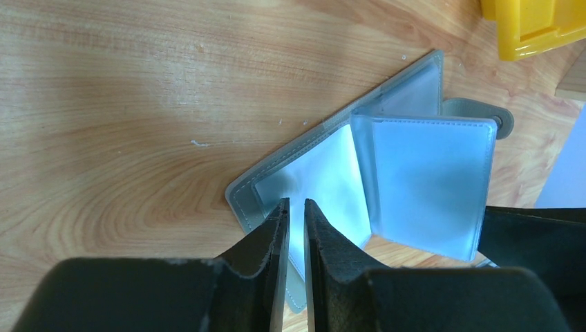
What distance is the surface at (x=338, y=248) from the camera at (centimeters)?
8.6 cm

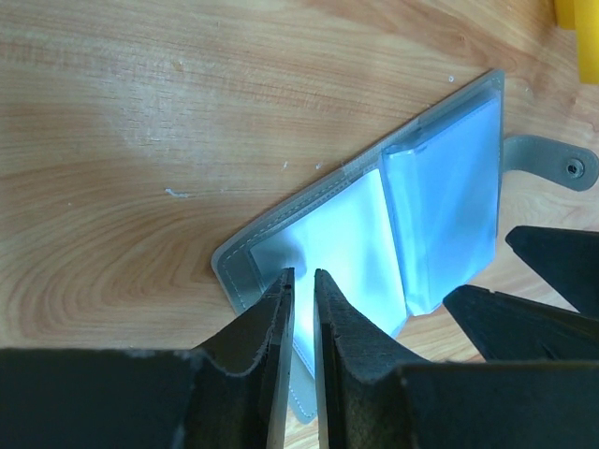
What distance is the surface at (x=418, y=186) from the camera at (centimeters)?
16.6 cm

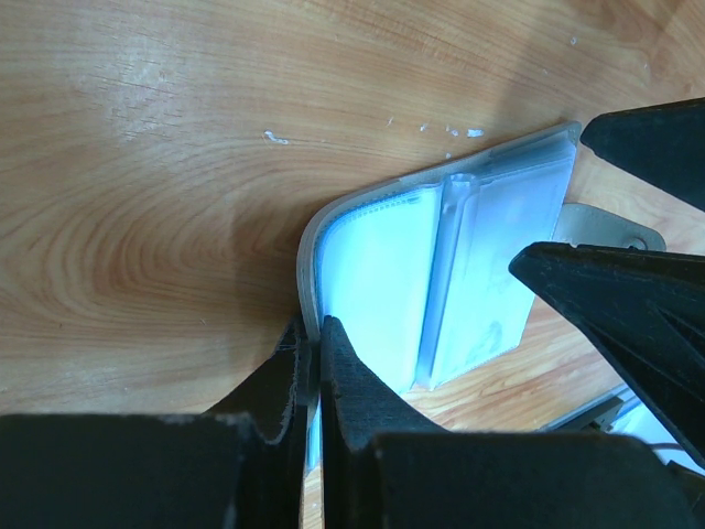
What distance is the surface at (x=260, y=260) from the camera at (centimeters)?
12.9 cm

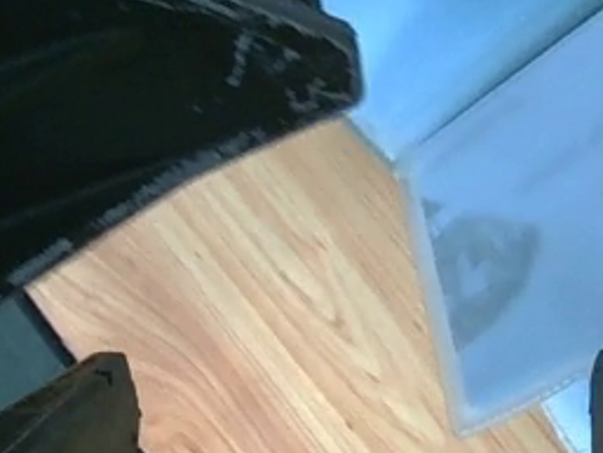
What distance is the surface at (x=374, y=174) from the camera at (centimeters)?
21.4 cm

